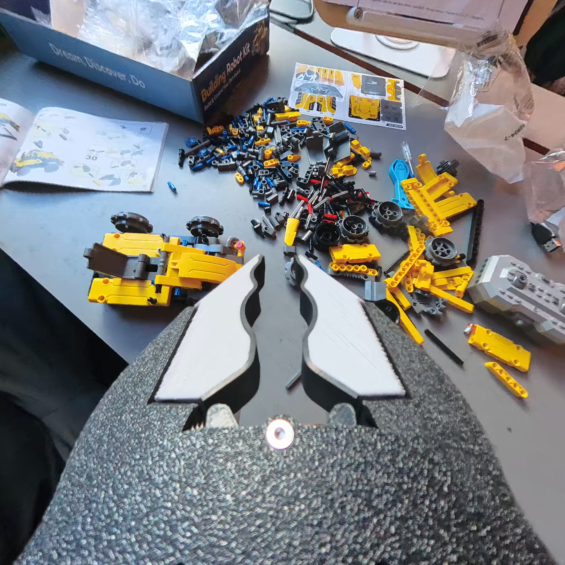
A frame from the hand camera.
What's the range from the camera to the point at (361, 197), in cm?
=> The depth of the point at (361, 197) is 31.0 centimetres.
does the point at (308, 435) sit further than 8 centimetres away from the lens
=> No
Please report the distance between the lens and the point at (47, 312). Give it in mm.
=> Measured from the camera, the point at (47, 312) is 352 millimetres away.
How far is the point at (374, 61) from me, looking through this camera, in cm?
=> Relative to the camera, the point at (374, 61) sits at a depth of 43.4 centimetres.
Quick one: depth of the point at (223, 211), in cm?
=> The estimated depth of the point at (223, 211) from the camera is 30.1 centimetres.
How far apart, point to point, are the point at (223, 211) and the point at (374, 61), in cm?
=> The segment joining the point at (223, 211) and the point at (374, 61) has a length of 41.9 centimetres.
